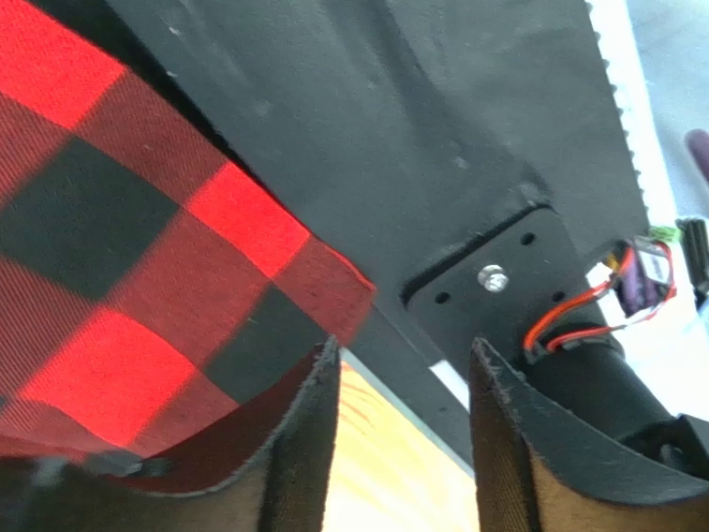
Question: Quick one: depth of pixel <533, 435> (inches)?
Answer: ~3.3 in.

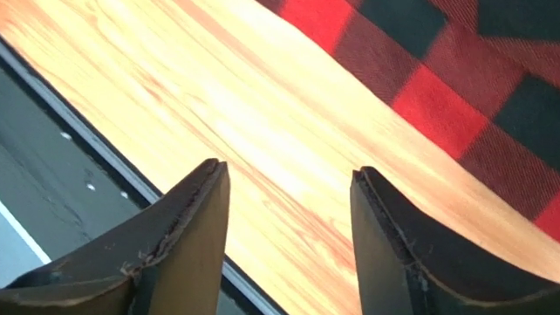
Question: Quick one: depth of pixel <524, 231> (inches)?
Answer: ~10.0 in.

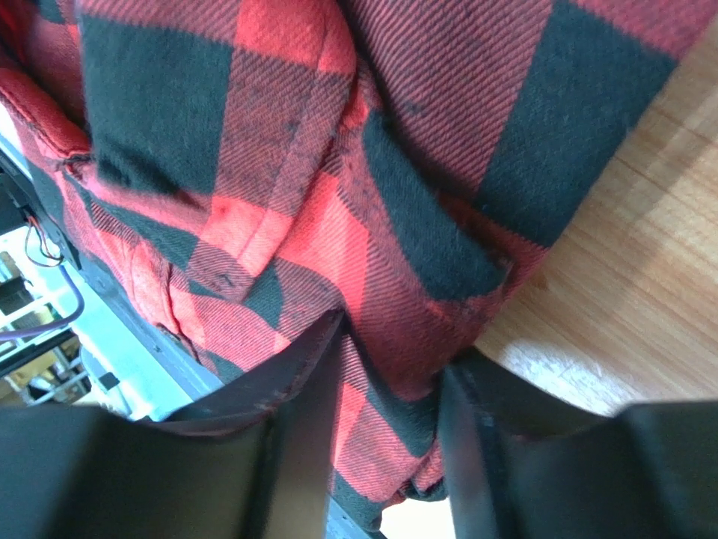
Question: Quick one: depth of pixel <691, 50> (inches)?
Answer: ~2.7 in.

